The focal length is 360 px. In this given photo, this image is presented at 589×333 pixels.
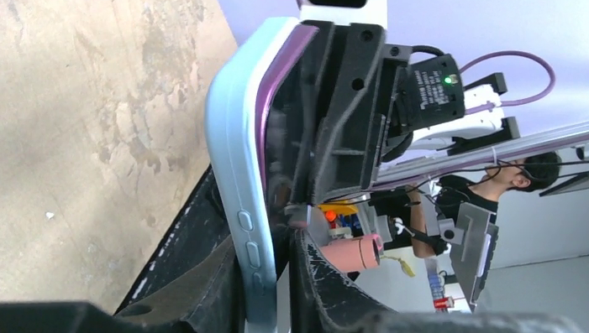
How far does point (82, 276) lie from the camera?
10.99 inches

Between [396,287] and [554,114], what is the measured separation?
2224 millimetres

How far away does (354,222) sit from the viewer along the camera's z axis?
1.32m

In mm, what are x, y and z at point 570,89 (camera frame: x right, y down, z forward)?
(529, -148, 699)

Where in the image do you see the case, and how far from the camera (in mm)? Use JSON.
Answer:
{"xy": [243, 182], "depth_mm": 87}

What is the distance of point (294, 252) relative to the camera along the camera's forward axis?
117 millimetres

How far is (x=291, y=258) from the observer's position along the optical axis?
116 millimetres

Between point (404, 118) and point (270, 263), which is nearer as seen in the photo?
point (270, 263)

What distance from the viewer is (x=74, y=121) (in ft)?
1.01

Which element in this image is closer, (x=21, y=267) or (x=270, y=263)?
(x=270, y=263)

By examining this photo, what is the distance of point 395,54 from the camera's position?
0.774ft

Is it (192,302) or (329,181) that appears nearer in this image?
(192,302)

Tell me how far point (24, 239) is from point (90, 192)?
0.225ft

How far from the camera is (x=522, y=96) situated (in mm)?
726

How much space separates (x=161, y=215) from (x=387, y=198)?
1.28 m

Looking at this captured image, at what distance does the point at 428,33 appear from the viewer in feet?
2.22

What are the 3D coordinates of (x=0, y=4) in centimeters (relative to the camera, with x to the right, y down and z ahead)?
(-22.3, -12.3, 27.1)

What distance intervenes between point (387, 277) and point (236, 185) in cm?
285.5
